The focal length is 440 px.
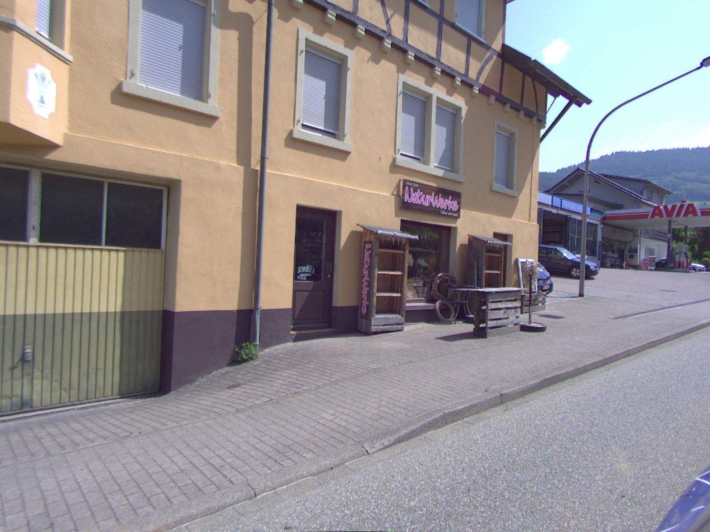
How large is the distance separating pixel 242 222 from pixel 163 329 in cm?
187

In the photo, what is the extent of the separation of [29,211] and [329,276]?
4.54m

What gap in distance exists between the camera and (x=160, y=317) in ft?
20.6

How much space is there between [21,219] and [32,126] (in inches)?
44.1

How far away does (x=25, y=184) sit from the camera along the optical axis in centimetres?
521

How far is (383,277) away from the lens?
8.63 meters

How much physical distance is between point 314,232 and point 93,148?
5.42 metres

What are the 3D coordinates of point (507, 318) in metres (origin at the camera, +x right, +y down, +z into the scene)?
(2.92, 0.97, 8.39)

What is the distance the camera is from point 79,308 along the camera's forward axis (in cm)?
566

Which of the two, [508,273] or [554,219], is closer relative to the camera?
[508,273]

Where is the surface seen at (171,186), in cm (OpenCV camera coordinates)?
(-262, -110, 629)

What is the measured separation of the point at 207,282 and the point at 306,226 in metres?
4.81

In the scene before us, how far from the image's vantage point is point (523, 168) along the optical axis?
12.2 m

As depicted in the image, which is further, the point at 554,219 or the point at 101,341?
the point at 554,219

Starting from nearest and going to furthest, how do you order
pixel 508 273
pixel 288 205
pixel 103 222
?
pixel 103 222
pixel 288 205
pixel 508 273

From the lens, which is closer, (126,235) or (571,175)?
(126,235)

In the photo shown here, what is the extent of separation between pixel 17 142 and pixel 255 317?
3618 millimetres

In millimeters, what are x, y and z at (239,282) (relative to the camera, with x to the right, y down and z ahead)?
(-1770, 248, 6766)

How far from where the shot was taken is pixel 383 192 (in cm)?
871

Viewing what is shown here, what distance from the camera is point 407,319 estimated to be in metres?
9.22

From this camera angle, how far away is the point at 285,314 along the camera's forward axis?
23.9ft

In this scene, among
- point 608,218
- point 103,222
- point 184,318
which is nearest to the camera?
point 103,222

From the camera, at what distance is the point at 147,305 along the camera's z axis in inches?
244
